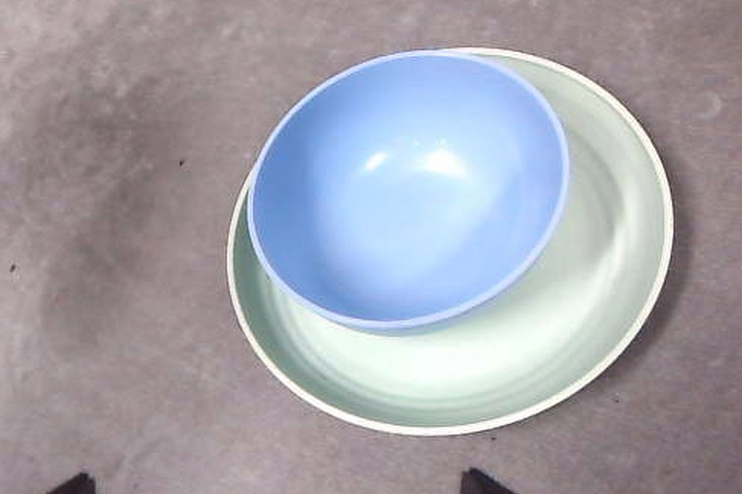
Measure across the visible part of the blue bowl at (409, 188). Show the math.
Real size ≈ 13.6 cm
Opposite edges: (261, 263), (555, 116)
Size in the image = √((555 − 261)² + (263 − 116)²) = 329 px
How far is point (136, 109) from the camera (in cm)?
43.7
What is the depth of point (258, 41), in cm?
42.8
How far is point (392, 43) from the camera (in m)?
0.399
